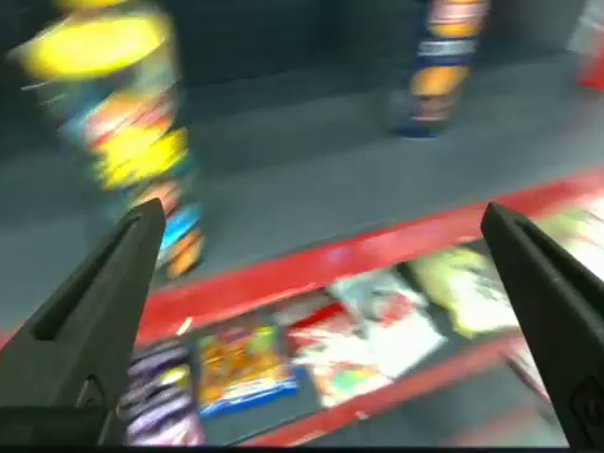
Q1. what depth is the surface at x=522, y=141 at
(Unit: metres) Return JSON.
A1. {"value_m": 0.555}

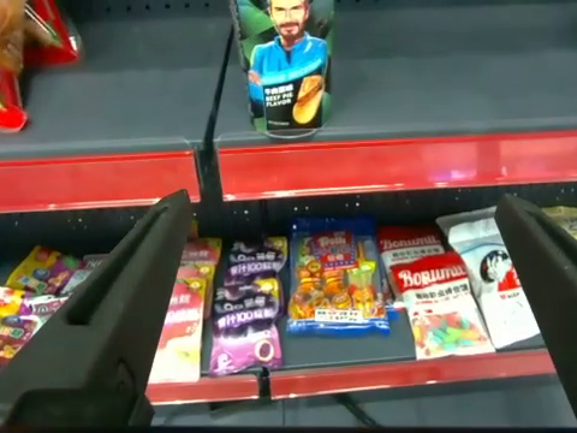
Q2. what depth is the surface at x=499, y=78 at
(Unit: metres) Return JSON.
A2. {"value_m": 0.358}

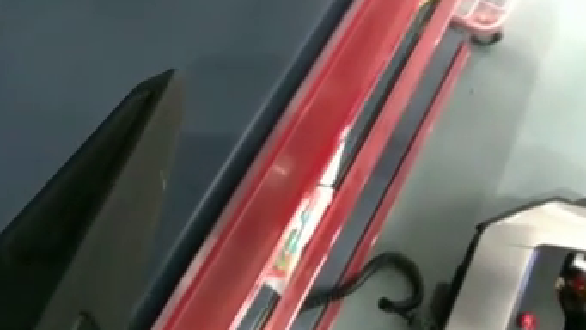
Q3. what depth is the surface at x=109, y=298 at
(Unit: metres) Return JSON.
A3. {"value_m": 0.095}

